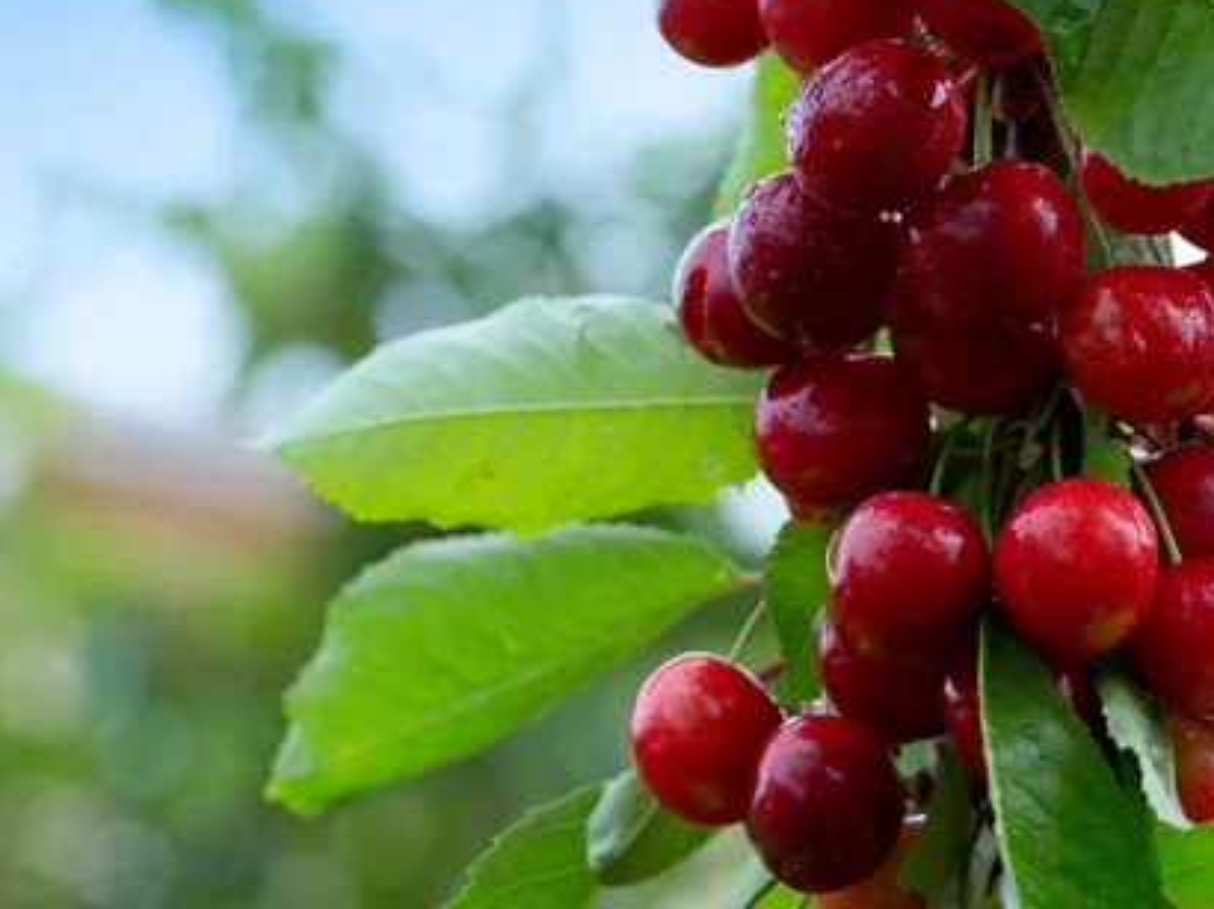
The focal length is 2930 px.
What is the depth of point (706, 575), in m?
0.420
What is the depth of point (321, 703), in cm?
43.2
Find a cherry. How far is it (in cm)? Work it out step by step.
Pixel: (990, 247)
Opposite edges: (898, 285), (1076, 211)
Size in pixels = √((1076 - 898)² + (285 - 211)²) = 193 px
Actual size ≈ 2.1 cm
Depth = focal length · actual size / size in pixels = 2930 · 2.1 / 193 = 31.9 cm
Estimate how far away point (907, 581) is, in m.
0.311
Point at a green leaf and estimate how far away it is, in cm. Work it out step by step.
Pixel: (528, 421)
Opposite edges: (267, 445), (753, 398)
Size in pixels = √((753 - 267)² + (445 - 398)²) = 488 px
Actual size ≈ 6.7 cm
Depth = focal length · actual size / size in pixels = 2930 · 6.7 / 488 = 40.2 cm
